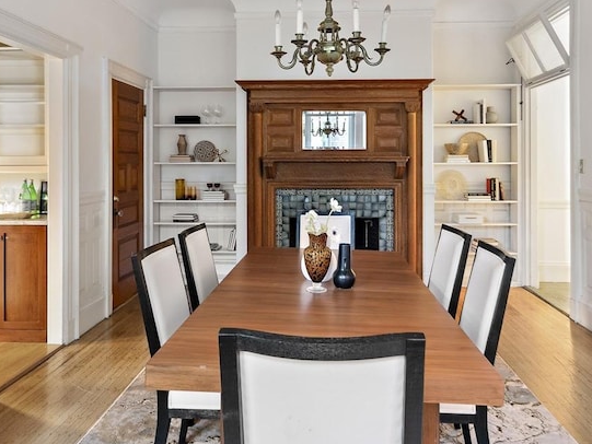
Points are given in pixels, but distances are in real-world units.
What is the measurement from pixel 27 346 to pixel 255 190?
2.41 meters

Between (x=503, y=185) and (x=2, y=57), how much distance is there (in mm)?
4836

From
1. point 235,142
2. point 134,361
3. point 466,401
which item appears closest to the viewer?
point 466,401

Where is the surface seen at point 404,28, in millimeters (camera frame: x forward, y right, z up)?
(5255, 1046, 1864)

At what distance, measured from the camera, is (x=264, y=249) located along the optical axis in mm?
3521

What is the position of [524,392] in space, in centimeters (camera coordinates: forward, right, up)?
(299, 126, -94)

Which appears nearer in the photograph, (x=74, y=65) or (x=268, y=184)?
(x=74, y=65)

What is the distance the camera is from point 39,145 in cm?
439

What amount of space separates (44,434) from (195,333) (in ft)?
4.54

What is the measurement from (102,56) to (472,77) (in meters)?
3.66

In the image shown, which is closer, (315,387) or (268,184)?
(315,387)

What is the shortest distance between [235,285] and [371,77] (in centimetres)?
348

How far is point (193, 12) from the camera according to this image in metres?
5.85

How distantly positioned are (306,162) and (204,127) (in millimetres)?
1310

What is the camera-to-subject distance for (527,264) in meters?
5.68

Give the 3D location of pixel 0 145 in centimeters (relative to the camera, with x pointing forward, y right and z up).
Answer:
(439, -233, 60)

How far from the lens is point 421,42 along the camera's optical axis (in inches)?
207

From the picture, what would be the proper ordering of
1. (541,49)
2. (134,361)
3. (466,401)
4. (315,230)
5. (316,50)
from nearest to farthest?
1. (466,401)
2. (315,230)
3. (316,50)
4. (134,361)
5. (541,49)

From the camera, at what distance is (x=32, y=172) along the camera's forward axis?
14.0ft

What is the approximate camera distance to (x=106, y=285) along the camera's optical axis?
468cm

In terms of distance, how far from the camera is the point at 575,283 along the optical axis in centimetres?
438

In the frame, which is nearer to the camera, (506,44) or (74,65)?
(74,65)

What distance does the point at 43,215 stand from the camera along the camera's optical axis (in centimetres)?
421
